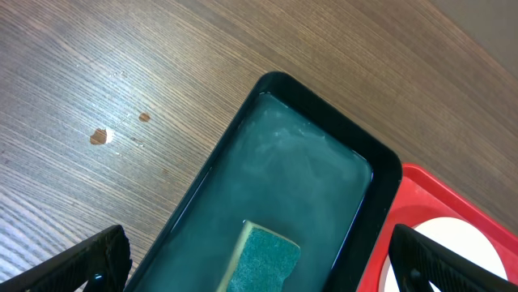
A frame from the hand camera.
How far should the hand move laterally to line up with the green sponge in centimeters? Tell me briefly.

0.8 cm to the right, approximately.

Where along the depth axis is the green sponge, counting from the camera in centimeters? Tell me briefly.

That's 24.1 cm.

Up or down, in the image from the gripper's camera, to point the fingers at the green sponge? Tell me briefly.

Needs to go down.

